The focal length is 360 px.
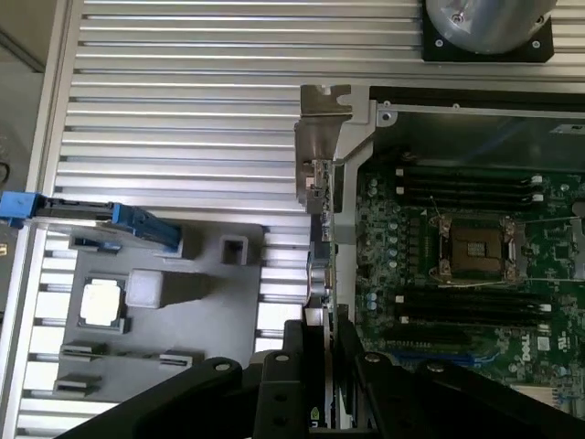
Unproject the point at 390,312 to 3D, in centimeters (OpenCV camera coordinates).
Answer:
(10.5, 9.4, 38.1)

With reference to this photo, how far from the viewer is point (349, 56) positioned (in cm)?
45.6

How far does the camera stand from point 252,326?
0.400 metres

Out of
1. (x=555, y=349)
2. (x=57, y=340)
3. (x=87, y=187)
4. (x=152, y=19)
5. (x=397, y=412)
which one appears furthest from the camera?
(x=152, y=19)

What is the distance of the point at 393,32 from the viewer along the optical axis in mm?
460

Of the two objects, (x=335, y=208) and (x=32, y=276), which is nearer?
(x=335, y=208)

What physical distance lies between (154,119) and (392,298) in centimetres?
36.0

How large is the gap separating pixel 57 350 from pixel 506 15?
2.073ft

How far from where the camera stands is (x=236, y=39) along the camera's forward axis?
46.6cm

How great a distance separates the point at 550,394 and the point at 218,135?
46.0 cm

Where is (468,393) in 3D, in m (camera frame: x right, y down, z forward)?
(0.044, 0.042, 0.089)

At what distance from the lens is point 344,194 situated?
0.267 metres

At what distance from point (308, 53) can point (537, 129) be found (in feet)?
0.927

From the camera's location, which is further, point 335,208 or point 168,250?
point 168,250

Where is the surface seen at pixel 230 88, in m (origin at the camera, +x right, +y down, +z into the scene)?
(-0.078, -0.172, 0.456)

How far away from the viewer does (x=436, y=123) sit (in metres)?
0.284

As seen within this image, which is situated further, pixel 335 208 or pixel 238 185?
pixel 238 185

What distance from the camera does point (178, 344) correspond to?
0.399 metres

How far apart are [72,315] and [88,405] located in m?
0.102

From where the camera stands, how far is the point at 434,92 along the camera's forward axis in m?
0.260

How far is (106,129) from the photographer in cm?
46.1

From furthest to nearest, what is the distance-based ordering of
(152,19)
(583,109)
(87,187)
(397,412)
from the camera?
(152,19) > (87,187) > (583,109) > (397,412)

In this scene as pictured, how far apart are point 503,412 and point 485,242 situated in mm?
345
